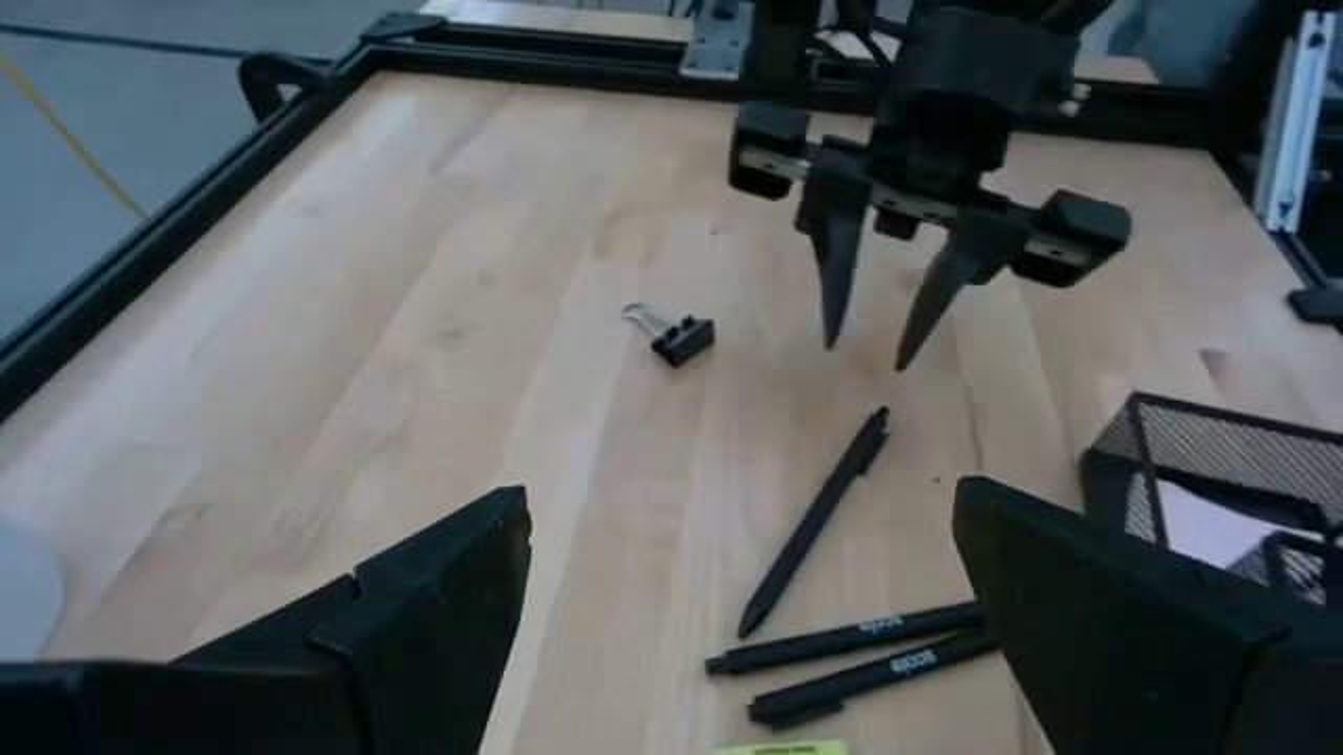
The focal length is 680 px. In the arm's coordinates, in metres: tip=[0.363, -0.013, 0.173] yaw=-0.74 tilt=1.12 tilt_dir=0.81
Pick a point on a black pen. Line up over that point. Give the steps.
Black pen: pixel (869, 439)
Spot straight below the gripper: below the picture
Offset right in the picture ≈ 0.093 m
Offset up in the picture ≈ 0.152 m
Picture right, in the arm's axes = (cos(yaw), sin(yaw)) = (cos(-0.74), sin(-0.74)) = (0.738, -0.674)
Picture up, in the arm's axes = (-sin(yaw), cos(yaw)) = (0.674, 0.738)
Move = offset right × picture right + offset up × picture up = 0.093 × (0.738, -0.674) + 0.152 × (0.674, 0.738) = (0.171, 0.049) m
New position = tip + move = (0.363, -0.013) + (0.171, 0.049) = (0.534, 0.036) m
Length of the move = √(0.171² + 0.049²) = 0.178 m
Already lined up (within 0.02 m)? 0.178 ≥ 0.02, so no
